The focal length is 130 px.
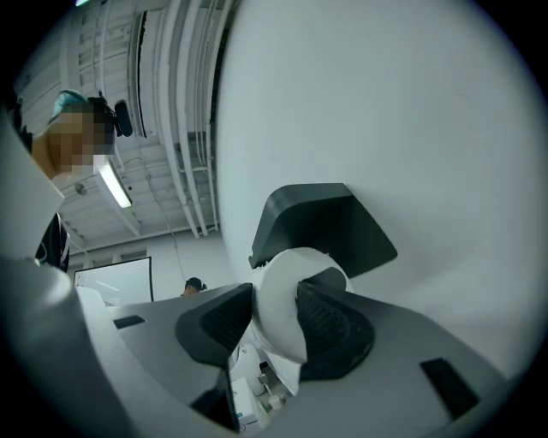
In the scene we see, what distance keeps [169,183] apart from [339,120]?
2.251 m

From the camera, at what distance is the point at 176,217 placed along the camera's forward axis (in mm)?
2049

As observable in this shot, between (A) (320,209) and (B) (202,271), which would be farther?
(B) (202,271)

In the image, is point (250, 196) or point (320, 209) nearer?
point (320, 209)

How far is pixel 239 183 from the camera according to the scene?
56.2 cm

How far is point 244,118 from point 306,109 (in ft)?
1.067

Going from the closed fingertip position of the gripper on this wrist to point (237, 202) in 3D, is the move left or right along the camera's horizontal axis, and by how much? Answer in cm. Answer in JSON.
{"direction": "left", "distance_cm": 18.7}

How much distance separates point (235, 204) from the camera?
0.727 meters

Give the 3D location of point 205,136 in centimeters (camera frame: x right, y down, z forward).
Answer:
(-75.1, -87.9, 115.7)

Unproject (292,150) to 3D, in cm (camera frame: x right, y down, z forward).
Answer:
(3.1, -11.9, 21.1)

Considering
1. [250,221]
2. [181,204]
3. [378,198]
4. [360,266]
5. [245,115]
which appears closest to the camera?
[378,198]

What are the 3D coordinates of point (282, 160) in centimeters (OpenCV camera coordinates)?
(1.6, -11.4, 24.2)

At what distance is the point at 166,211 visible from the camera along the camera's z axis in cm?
187.0

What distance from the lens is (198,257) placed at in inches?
79.83

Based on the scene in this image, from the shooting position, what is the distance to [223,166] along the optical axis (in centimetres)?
93.3

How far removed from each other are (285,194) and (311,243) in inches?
4.97

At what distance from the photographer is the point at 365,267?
0.131 m

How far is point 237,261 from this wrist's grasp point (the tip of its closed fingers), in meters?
1.114

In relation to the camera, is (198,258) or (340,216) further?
(198,258)

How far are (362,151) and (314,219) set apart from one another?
9.1cm

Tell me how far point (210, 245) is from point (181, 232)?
0.721 meters

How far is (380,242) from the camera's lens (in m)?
0.112

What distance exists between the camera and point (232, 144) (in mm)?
573

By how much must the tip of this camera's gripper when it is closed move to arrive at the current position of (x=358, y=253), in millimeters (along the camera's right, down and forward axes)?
(108, -10, 31)

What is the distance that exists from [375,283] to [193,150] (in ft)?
6.413

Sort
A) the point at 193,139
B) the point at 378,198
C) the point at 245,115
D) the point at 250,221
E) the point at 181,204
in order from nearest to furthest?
the point at 378,198
the point at 245,115
the point at 250,221
the point at 193,139
the point at 181,204

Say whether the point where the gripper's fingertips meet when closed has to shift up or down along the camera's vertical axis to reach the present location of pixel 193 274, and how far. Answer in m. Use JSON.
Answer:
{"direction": "down", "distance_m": 0.873}
